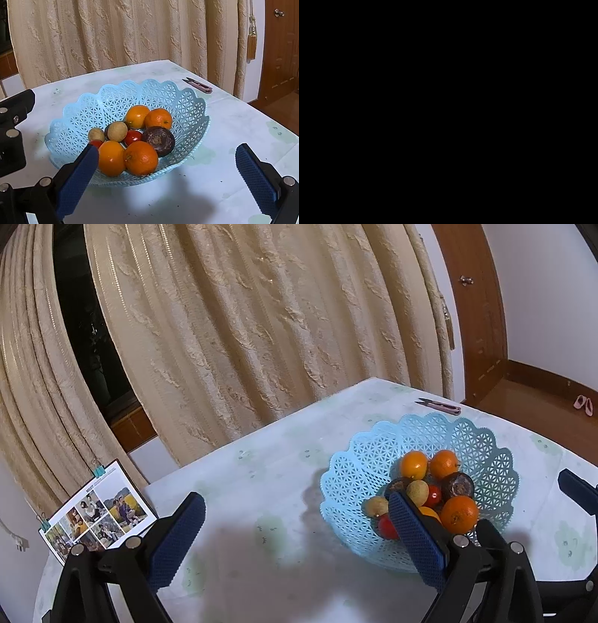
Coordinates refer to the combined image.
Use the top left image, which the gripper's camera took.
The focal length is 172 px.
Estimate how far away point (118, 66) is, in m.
0.757
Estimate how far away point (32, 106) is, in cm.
10.9
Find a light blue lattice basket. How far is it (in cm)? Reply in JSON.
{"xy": [117, 96], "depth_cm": 29.5}
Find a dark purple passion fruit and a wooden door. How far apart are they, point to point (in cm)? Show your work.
Dark purple passion fruit: pixel (159, 139), depth ≈ 20.3 cm
Wooden door: pixel (283, 13), depth ≈ 108.0 cm
Offset in the image plane ≈ 128.0 cm
Depth offset = 108.0 - 20.3 = 87.7 cm
Total distance = √(offset in the image plane² + depth offset²) = √(128.0² + 87.7²) = 155.2 cm
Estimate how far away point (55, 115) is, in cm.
31.8
